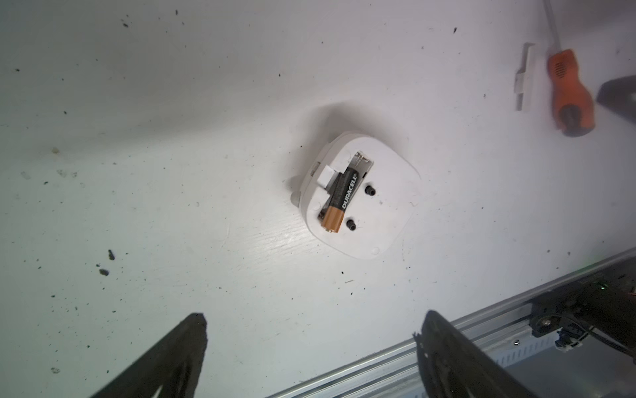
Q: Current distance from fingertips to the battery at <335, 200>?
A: Approximately 8.9 cm
